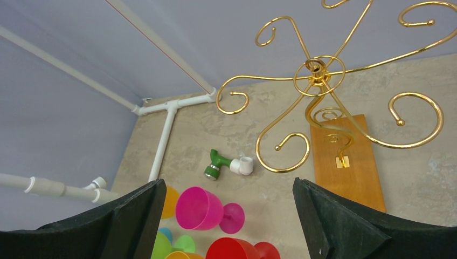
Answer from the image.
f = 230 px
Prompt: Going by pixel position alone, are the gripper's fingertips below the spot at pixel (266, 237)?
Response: No

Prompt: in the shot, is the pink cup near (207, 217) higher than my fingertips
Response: No

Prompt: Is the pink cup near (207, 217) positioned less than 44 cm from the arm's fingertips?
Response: Yes

